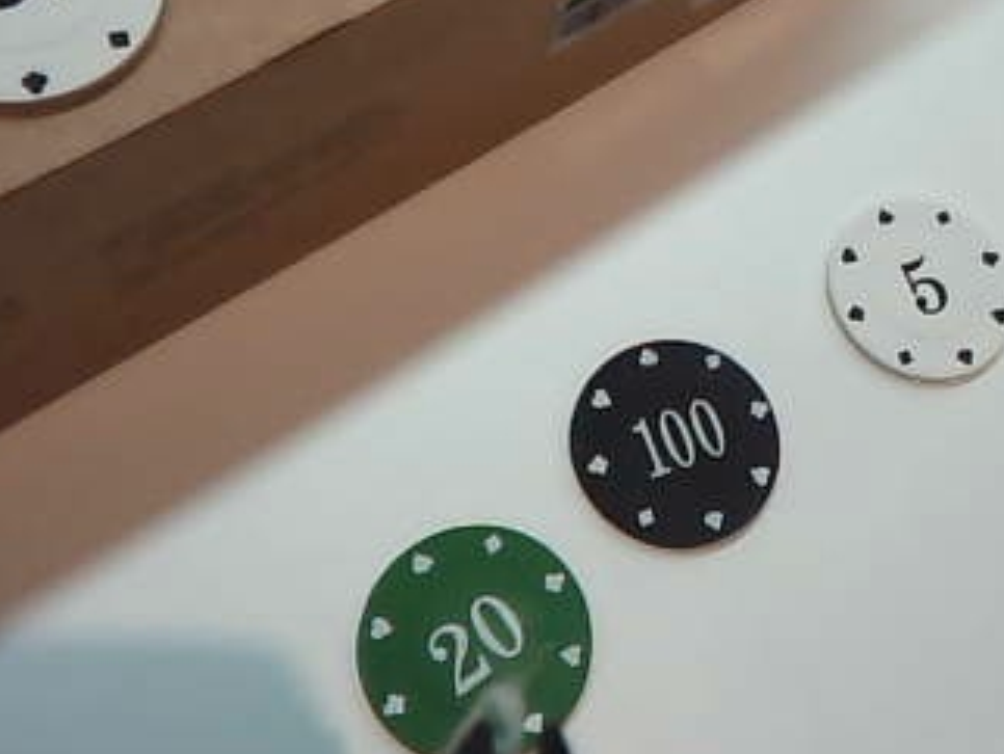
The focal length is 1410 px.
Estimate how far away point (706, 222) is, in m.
0.277
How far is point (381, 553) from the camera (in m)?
0.239
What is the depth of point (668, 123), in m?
0.285
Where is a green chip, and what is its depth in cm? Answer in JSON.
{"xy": [478, 606], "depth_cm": 23.8}
